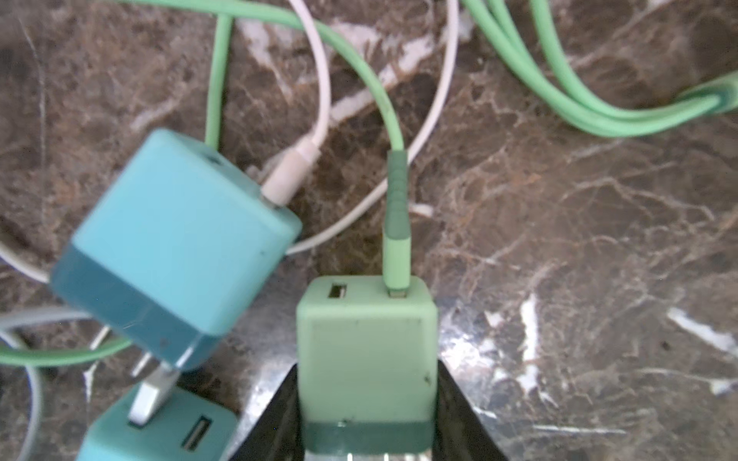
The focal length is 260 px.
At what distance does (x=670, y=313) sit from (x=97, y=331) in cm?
21.8

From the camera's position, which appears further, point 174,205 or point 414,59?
point 414,59

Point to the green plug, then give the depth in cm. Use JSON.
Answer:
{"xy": [365, 335], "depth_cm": 6.9}

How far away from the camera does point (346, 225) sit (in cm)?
8.9

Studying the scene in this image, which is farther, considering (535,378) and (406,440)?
(535,378)

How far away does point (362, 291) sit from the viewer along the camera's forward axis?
77 mm

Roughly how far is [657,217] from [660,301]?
31 mm

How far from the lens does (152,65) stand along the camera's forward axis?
0.265 ft

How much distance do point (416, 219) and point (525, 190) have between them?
39 millimetres

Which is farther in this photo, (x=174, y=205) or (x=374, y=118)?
(x=374, y=118)

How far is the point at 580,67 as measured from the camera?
82 millimetres

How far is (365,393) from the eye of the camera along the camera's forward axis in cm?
7.0

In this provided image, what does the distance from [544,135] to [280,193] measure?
0.086 metres

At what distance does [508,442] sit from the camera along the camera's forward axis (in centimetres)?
10.8

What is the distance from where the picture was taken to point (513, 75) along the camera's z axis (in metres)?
0.082

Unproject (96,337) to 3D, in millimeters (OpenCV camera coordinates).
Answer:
(-104, 39, 98)

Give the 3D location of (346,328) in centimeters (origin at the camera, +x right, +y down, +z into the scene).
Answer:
(-0.6, 2.5, 6.9)

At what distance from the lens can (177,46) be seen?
0.262 ft
